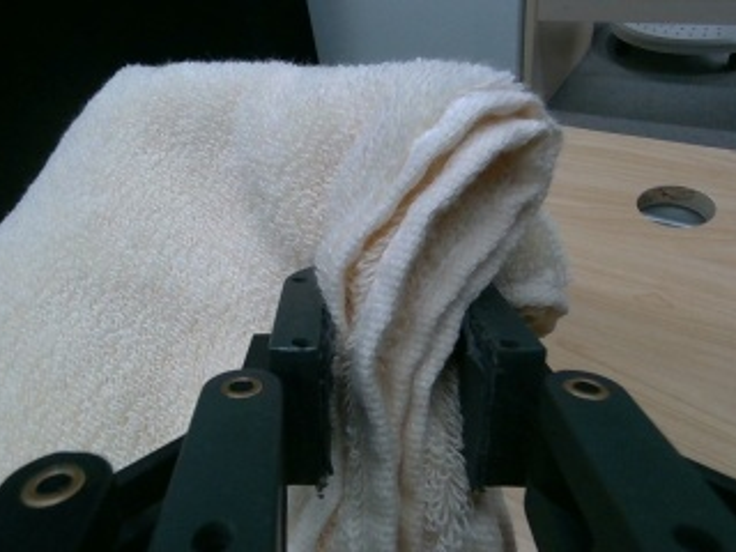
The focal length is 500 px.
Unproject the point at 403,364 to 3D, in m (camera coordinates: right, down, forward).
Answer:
(0.005, 0.014, 0.078)

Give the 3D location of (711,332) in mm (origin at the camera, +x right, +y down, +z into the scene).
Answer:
(198, 33, 299)

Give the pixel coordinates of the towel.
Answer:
(196, 231)

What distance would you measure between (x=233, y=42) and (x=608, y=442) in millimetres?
1349

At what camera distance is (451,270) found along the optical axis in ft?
0.262

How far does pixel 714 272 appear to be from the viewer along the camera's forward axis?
32.9cm

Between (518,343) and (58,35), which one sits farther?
(58,35)

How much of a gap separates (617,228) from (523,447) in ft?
1.105

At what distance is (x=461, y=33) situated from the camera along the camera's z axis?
1.377 meters

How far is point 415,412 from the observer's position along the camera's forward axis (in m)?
0.078

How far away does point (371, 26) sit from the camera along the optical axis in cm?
142.5

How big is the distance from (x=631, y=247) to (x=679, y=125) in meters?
1.273

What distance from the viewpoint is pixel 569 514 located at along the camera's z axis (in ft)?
0.217

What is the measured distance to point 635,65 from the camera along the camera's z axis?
1.642m

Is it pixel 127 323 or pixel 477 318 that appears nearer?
pixel 477 318

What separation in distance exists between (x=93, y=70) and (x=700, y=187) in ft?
3.390

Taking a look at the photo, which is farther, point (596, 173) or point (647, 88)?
point (647, 88)

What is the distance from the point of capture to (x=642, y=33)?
1594 mm
